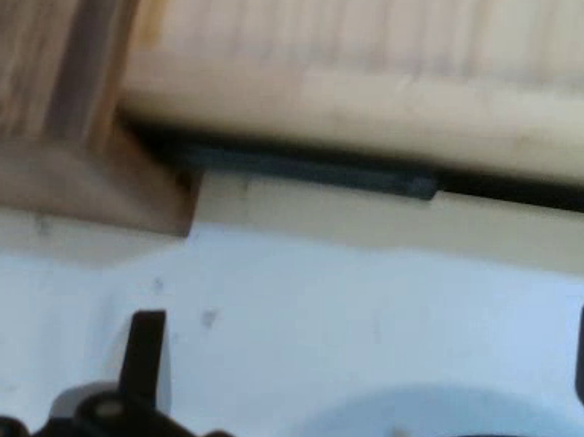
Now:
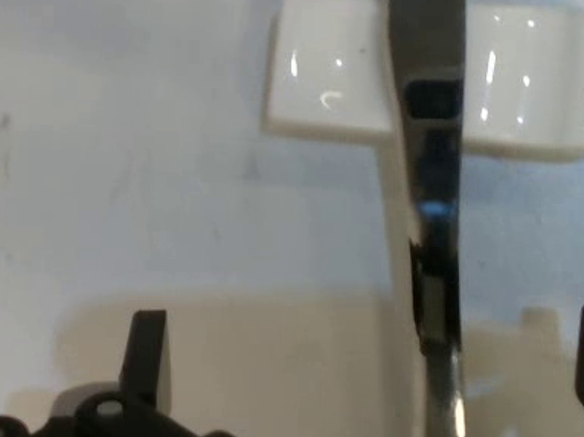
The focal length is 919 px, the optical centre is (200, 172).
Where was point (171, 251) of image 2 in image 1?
out of view
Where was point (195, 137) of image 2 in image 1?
out of view
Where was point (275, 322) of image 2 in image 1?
out of view
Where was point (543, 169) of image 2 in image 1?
out of view
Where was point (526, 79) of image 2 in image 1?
out of view
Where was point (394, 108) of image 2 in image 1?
out of view
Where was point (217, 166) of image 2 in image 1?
out of view
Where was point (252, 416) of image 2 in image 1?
out of view
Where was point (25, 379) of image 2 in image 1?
out of view
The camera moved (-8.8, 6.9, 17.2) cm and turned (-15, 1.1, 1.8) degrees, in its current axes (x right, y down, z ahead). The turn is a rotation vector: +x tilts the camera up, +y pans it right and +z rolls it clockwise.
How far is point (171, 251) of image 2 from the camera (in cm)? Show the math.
Same point in image 1: out of view, so can't triangulate
Depth ≈ 23.5 cm
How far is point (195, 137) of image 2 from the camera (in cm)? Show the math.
Same point in image 1: out of view, so can't triangulate
Depth ≈ 23.5 cm
